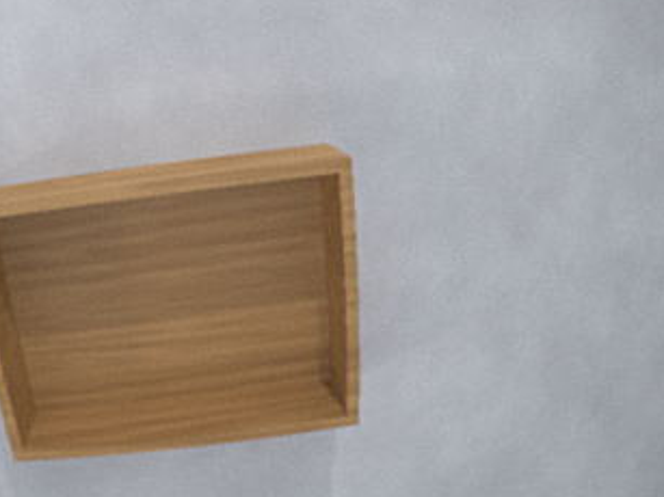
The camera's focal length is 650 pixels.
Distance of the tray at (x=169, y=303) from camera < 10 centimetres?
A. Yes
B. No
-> B
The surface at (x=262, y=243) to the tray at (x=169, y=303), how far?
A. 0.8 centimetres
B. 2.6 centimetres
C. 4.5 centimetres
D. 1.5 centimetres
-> C
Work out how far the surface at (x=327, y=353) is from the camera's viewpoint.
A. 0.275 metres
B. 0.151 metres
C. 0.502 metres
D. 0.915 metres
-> A
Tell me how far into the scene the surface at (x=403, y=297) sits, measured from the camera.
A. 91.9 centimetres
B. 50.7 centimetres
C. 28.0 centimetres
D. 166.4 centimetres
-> C
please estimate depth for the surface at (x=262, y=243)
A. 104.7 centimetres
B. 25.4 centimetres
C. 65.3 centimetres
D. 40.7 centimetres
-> B
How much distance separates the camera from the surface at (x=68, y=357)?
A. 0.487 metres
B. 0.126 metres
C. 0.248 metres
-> C
